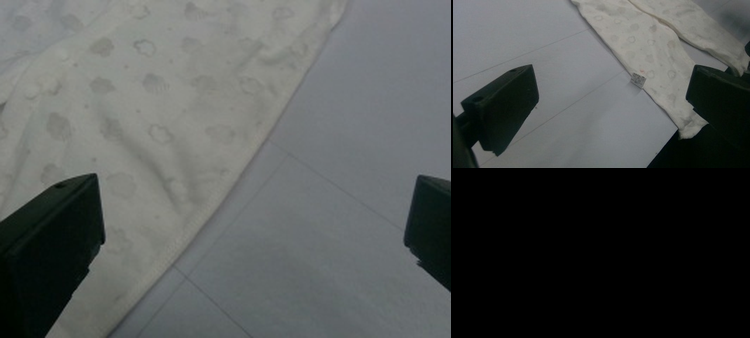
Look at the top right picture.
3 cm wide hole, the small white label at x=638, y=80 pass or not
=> Yep.
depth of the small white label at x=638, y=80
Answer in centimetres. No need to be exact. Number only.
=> 21
